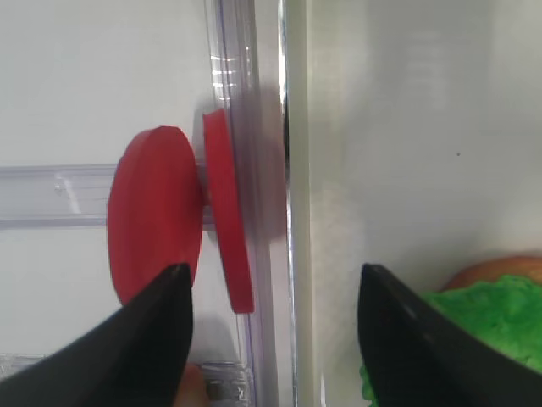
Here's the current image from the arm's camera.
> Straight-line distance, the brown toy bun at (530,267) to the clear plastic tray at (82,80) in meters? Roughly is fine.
About 0.24 m.
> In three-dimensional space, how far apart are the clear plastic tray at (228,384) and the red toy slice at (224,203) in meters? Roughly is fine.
About 0.17 m.
